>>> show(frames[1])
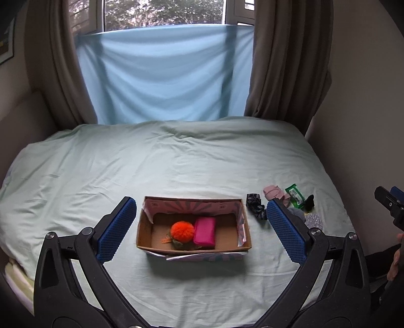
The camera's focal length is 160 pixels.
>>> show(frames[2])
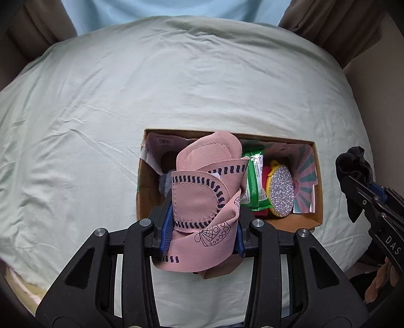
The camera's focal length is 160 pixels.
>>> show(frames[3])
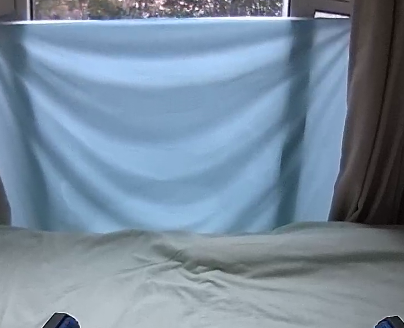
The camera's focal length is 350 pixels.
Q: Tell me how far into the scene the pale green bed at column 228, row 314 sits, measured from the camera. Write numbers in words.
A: Seventy centimetres.
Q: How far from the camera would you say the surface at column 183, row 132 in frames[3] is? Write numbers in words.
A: One hundred six centimetres.
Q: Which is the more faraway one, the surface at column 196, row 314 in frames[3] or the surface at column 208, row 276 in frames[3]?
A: The surface at column 208, row 276 in frames[3].
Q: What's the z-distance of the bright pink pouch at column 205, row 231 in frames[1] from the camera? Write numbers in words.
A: Forty-four centimetres.
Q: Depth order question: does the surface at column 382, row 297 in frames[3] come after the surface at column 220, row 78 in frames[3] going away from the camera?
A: Nope.
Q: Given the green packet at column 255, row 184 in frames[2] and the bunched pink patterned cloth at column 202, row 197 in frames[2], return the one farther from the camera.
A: The green packet.
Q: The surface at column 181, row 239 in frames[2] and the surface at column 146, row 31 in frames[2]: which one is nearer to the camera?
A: The surface at column 181, row 239 in frames[2].
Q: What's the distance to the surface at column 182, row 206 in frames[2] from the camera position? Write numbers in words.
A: Nine centimetres.
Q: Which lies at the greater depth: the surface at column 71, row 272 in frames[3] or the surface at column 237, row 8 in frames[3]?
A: The surface at column 237, row 8 in frames[3].
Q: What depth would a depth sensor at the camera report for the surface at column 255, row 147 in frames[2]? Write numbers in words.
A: Twenty-five centimetres.
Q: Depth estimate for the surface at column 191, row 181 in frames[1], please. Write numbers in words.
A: Sixty-two centimetres.
